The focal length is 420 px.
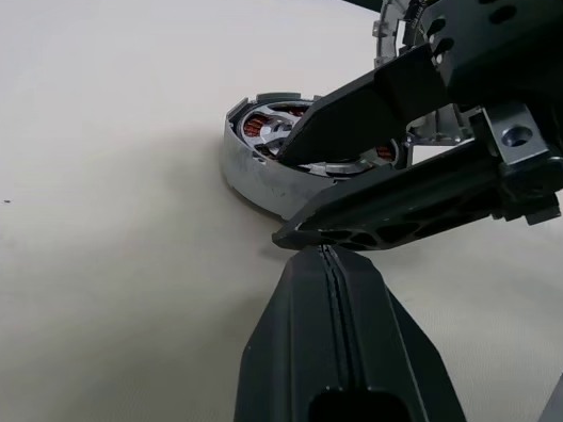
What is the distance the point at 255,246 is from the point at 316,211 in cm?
4.0

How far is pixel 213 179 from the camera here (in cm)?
19.8

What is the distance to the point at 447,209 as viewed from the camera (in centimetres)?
11.2

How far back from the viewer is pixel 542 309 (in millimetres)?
163

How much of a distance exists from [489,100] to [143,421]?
114 mm

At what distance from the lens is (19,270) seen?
129 mm

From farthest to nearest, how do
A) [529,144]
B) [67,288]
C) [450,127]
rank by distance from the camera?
[450,127]
[67,288]
[529,144]

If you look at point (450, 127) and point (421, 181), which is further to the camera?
point (450, 127)

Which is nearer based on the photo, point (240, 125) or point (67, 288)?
point (67, 288)

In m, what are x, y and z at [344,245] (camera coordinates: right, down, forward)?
(0.021, 0.012, 0.137)

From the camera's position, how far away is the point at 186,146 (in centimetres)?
21.6

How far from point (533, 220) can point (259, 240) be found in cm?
9.7

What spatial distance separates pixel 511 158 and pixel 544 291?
0.107 m

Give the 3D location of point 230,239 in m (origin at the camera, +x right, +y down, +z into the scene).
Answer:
(-0.020, 0.011, 0.166)

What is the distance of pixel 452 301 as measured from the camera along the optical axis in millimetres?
156

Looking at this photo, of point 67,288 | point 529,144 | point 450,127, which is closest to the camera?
point 529,144

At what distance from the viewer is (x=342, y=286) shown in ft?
0.236

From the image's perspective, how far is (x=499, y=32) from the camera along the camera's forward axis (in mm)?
97

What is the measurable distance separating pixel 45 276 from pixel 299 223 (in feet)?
0.266

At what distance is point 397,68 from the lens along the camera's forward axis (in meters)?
0.142

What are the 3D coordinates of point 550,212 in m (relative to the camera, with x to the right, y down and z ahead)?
(0.070, 0.000, 0.107)

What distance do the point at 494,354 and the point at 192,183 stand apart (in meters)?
0.139

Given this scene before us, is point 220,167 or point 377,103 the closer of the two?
point 377,103
